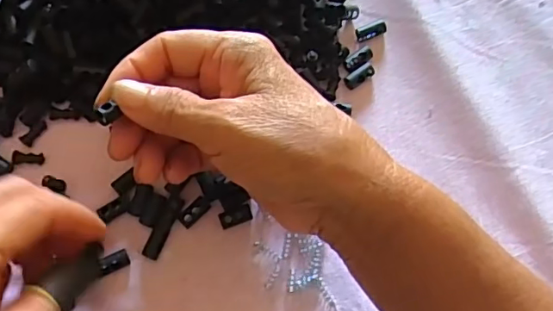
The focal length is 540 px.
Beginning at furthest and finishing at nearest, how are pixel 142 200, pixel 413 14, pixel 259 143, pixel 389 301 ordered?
pixel 413 14
pixel 142 200
pixel 389 301
pixel 259 143

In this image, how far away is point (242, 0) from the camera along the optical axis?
30.8 centimetres

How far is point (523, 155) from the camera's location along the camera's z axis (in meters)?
0.32

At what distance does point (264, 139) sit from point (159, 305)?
0.407 ft

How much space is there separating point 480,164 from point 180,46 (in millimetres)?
185

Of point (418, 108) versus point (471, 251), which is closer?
point (471, 251)

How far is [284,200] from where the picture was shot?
0.23 metres

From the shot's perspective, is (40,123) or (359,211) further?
(40,123)

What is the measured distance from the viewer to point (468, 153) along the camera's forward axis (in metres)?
0.32

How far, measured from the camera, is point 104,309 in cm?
28.9

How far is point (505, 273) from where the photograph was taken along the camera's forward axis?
235 millimetres

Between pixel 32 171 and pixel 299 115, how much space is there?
0.17 m

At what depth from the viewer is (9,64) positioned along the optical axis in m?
0.31

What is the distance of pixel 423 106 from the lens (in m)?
0.33

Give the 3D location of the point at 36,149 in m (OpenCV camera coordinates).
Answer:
(-0.139, -0.004, 0.311)

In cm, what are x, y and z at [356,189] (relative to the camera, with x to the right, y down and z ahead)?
(3.3, 1.4, 22.5)

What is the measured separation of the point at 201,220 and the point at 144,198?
0.03 m

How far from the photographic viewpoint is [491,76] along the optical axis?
1.112 ft

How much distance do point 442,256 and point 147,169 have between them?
13.6cm

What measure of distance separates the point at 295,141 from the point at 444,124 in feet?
0.46

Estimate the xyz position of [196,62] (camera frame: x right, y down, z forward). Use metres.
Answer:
(-0.038, -0.044, 0.252)

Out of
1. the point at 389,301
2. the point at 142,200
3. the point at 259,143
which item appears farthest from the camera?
the point at 142,200

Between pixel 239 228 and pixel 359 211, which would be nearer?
pixel 359 211
